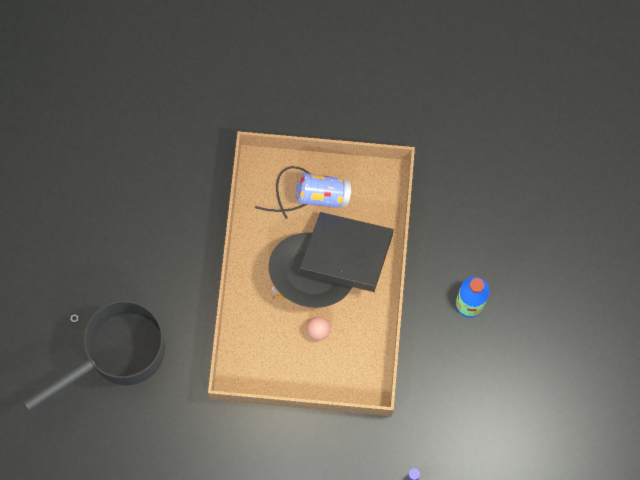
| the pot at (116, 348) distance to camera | 3.64 m |
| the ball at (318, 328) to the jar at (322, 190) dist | 0.31 m |
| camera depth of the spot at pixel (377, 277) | 3.58 m |
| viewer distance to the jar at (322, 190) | 3.66 m |
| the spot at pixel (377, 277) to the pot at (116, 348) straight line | 0.60 m |
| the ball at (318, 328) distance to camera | 3.60 m |
